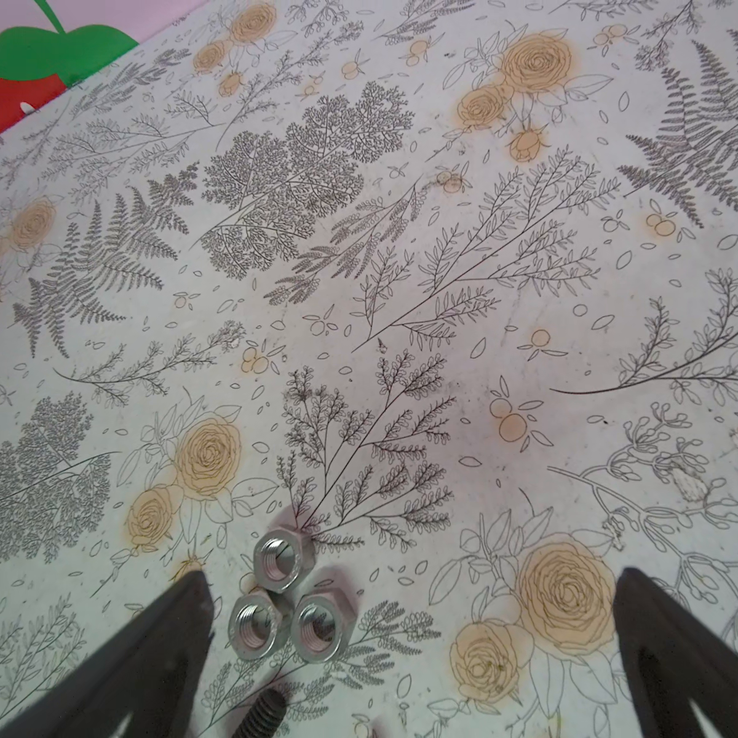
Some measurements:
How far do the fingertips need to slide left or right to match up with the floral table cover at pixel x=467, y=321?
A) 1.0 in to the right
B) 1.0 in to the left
A)
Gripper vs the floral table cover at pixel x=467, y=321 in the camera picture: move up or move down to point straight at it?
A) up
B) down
A)
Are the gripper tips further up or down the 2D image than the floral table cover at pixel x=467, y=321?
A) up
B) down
B)
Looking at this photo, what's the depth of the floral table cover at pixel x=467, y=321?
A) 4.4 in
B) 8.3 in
B)
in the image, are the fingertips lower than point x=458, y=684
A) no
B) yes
A)
